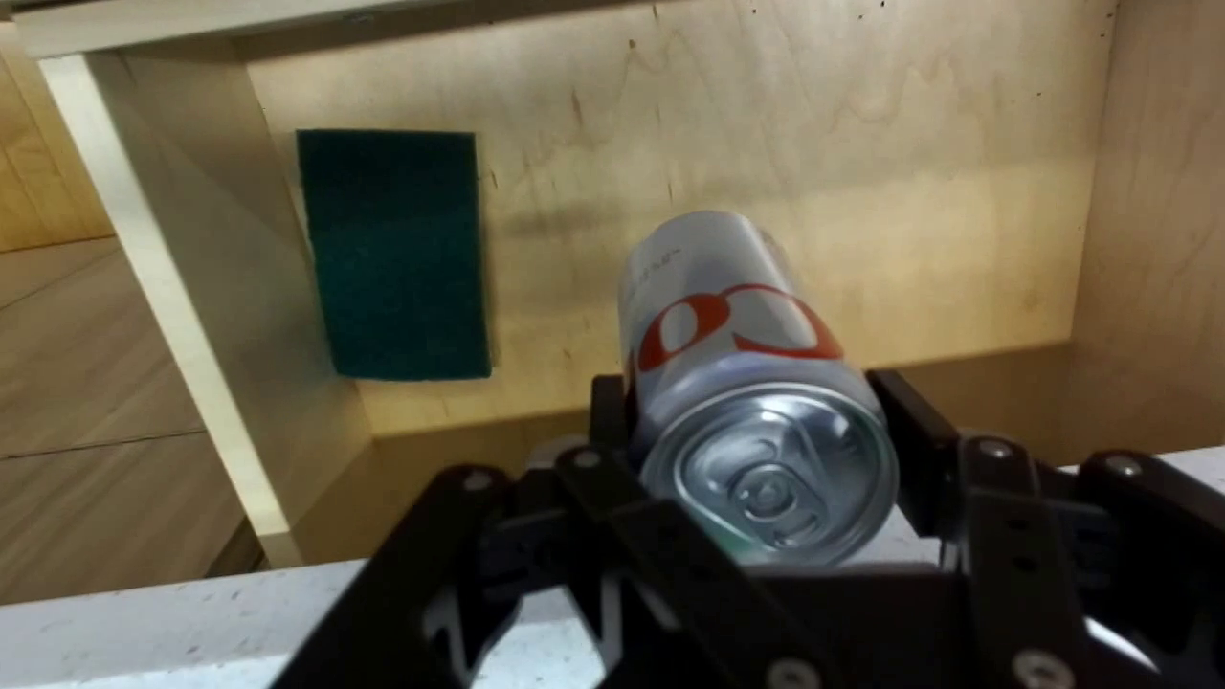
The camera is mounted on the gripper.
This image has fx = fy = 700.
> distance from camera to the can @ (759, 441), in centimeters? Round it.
14 centimeters
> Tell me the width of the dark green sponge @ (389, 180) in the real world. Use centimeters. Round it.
7 centimeters
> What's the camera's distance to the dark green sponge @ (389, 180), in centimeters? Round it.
30 centimeters
